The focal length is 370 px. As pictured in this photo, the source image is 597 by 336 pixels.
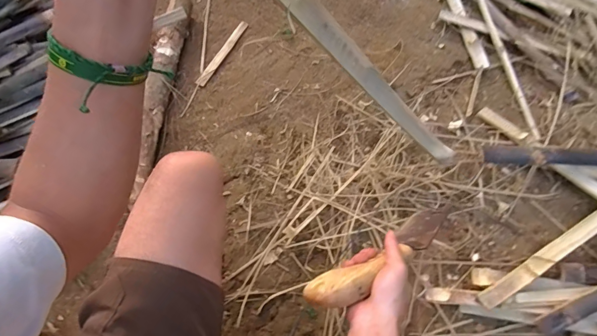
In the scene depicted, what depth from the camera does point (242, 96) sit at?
0.981m

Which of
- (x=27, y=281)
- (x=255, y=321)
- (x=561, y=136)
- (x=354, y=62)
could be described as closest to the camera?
(x=27, y=281)

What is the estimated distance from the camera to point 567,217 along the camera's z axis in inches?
34.25

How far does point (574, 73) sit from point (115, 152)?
1.181 meters

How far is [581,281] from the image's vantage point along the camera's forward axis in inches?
30.36

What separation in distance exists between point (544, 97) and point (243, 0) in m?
0.904

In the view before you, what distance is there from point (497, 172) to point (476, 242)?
0.181 metres

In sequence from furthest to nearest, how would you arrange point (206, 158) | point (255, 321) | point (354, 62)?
point (255, 321)
point (206, 158)
point (354, 62)

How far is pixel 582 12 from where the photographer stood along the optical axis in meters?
1.072

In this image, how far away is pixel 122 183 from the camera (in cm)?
31.7

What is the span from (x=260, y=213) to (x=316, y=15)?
1.835 ft

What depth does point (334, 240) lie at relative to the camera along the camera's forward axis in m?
0.799

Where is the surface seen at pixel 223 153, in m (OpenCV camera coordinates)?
(-0.184, -0.035, 0.910)

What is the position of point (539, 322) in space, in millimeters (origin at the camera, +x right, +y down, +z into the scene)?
(477, 305, 732)

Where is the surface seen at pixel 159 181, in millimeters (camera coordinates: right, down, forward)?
(-206, 20, 548)

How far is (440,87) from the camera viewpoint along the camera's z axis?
1.005m

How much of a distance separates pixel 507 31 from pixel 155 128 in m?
1.007

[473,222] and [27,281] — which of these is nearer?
[27,281]

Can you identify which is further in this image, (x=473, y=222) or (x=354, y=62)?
(x=473, y=222)

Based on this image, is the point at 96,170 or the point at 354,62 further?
the point at 354,62

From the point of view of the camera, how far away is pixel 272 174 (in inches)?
34.89

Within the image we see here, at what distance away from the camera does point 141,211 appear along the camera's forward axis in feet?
1.782

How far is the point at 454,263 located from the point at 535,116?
461 millimetres
